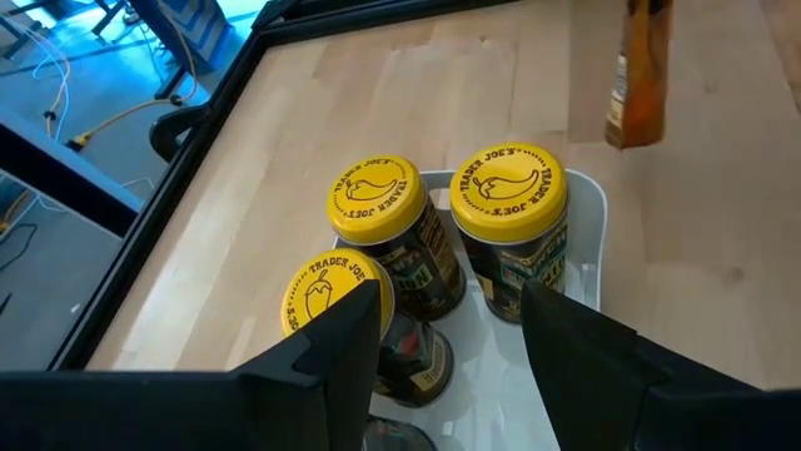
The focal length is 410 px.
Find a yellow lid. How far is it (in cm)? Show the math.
Location: (510, 181)
Edges: (451, 192), (566, 192)
Apparent span = 566 - 451 = 115 px
Physical span ≈ 4.6 cm
Depth = focal length * physical span / apparent span = 410 * 4.6 / 115 = 16.4 cm
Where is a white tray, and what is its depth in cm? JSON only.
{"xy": [488, 415], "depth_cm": 22.4}
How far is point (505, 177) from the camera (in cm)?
17.2
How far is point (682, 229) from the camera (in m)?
0.247
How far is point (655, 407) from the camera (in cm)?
5.5
